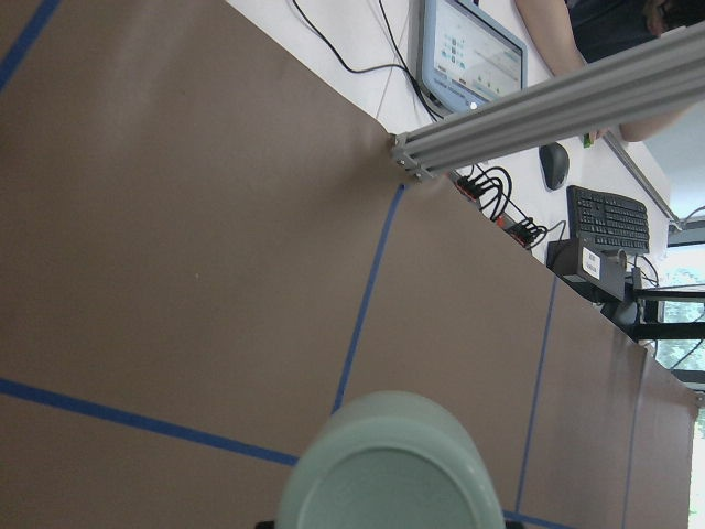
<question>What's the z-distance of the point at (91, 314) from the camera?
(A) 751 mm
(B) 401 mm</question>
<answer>B</answer>
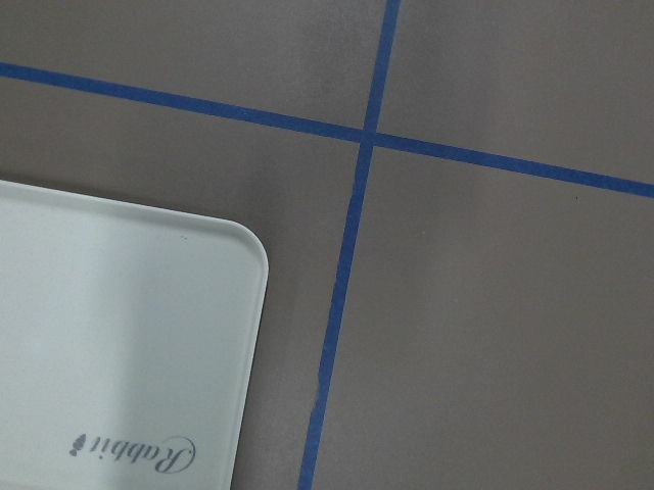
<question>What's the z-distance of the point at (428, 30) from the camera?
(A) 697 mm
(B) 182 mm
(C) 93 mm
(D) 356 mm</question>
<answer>D</answer>
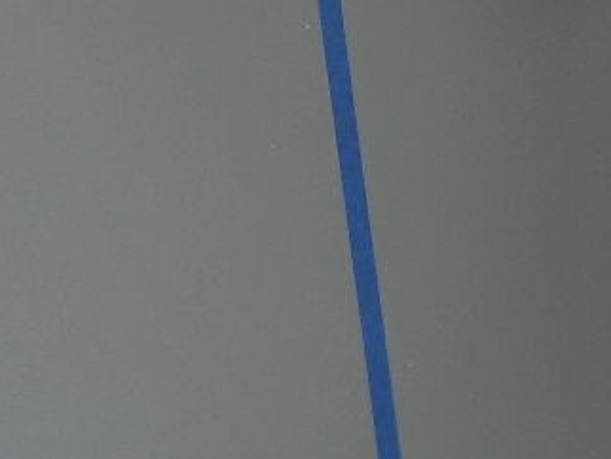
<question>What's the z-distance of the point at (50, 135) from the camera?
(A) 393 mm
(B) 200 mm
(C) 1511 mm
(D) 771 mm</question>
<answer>A</answer>
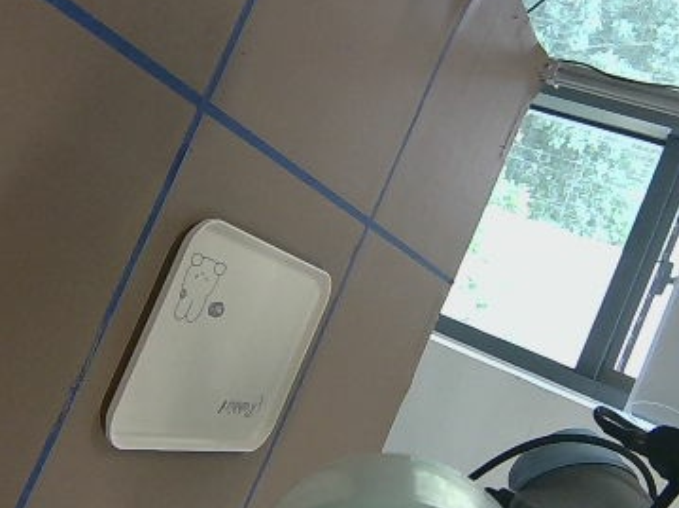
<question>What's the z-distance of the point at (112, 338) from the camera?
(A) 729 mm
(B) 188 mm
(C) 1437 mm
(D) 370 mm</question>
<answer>A</answer>
